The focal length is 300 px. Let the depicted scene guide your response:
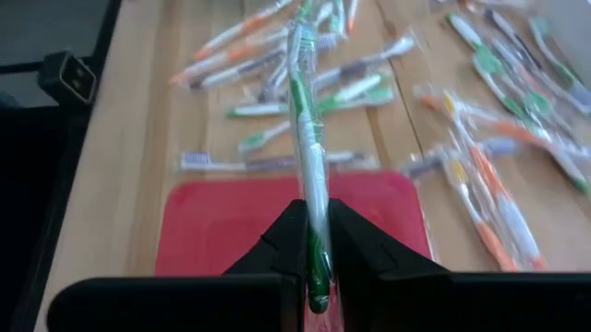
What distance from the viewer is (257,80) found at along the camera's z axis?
1.180 ft

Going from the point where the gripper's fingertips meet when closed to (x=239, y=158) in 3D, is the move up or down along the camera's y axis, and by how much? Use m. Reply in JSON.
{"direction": "up", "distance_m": 0.024}

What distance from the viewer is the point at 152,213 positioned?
0.291 meters

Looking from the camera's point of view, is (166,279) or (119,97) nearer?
(166,279)

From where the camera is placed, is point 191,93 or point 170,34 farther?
point 170,34

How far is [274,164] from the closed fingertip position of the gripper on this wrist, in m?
0.199

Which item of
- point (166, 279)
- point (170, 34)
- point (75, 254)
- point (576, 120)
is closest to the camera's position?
point (166, 279)

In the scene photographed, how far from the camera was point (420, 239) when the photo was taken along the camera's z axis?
259mm

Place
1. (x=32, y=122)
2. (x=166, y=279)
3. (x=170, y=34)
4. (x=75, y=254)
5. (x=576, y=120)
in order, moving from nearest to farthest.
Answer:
(x=166, y=279) → (x=75, y=254) → (x=576, y=120) → (x=32, y=122) → (x=170, y=34)

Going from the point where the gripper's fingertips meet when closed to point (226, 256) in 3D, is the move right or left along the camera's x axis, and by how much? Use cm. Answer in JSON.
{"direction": "left", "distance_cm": 6.9}

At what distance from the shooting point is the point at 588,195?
272 millimetres

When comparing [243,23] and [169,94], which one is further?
[243,23]

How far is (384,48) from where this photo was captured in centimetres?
37.3

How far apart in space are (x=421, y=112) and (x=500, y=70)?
0.366ft

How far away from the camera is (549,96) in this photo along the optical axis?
0.320 m

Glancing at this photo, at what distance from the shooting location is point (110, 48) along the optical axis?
40.9cm

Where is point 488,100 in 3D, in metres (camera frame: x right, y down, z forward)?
(0.214, -0.069, 0.327)

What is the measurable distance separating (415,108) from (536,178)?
0.429 ft

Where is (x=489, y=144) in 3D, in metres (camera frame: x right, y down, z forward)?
(0.195, -0.019, 0.296)

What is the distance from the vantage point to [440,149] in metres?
0.302

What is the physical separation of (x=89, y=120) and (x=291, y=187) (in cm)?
25.7

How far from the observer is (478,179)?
0.930 ft

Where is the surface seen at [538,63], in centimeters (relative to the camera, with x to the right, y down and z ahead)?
(28.3, -11.5, 34.2)

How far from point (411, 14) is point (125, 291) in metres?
0.460

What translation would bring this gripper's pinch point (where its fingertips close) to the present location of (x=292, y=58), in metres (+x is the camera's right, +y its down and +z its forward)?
(-0.011, -0.068, 0.033)

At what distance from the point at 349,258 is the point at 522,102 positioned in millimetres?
347

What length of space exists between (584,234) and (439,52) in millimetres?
237
